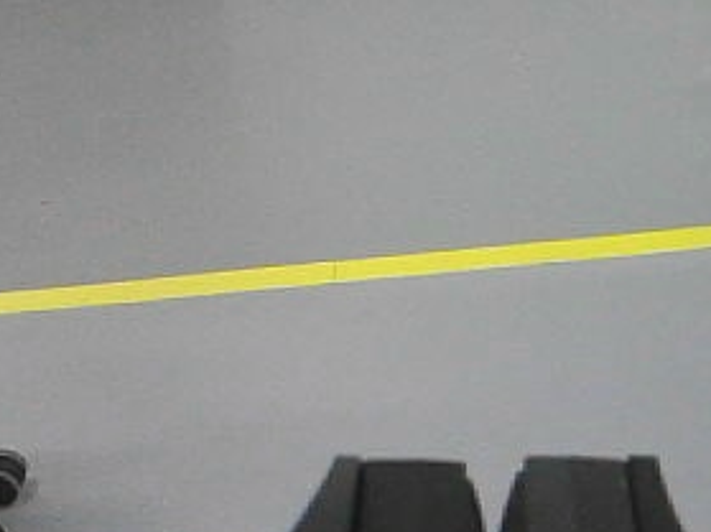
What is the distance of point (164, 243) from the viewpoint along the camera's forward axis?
6.240ft

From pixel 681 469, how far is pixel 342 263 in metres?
0.615

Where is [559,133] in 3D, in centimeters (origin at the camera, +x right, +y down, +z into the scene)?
(33.4, -21.8, 204.6)

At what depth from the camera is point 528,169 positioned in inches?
77.20

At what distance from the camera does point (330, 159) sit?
205.8 cm

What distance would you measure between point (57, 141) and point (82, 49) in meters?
0.379

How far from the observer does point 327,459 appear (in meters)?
1.454

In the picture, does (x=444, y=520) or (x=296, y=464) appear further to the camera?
(x=296, y=464)

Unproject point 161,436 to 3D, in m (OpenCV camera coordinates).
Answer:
(-0.226, 0.201, 1.534)

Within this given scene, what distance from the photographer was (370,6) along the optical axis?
2.574 m

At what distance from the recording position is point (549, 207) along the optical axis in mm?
1859

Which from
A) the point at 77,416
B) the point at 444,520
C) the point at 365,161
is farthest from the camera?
the point at 365,161

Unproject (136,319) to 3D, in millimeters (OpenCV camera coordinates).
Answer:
(-291, 71, 1742)

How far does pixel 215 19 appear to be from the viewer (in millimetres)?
2604

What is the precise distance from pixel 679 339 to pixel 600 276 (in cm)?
17.6

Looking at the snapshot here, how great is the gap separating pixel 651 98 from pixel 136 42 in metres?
1.040

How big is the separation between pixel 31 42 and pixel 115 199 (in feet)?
2.368

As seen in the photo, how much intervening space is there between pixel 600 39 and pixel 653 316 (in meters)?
0.881

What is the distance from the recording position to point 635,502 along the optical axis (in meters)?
0.121

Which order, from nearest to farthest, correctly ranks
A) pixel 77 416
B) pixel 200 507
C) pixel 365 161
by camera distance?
pixel 200 507 → pixel 77 416 → pixel 365 161

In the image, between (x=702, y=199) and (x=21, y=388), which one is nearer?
(x=21, y=388)

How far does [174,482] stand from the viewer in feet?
4.808

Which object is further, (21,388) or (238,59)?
(238,59)
